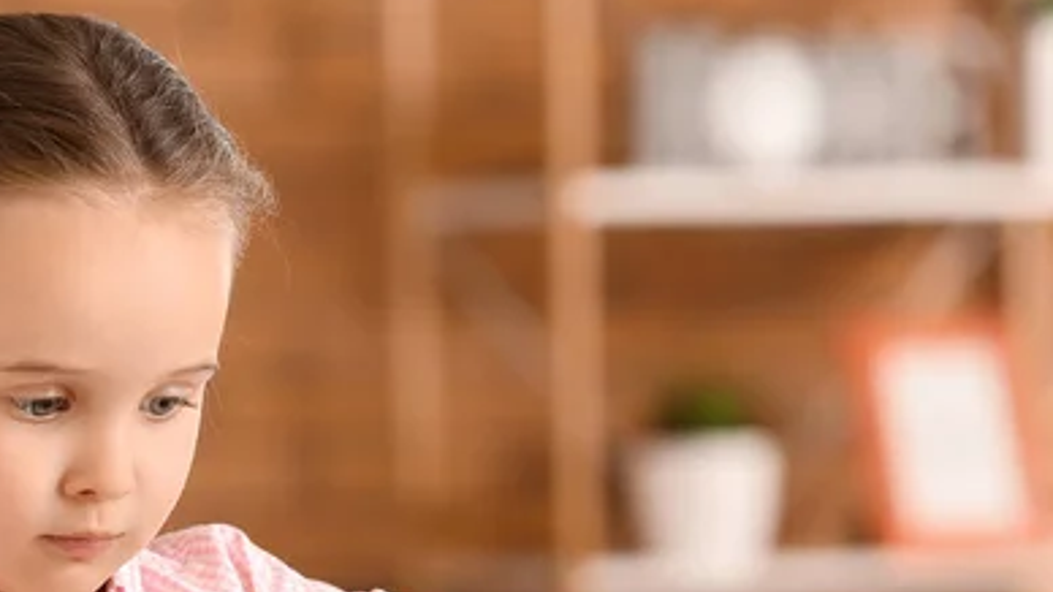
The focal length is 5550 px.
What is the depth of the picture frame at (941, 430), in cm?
417.9
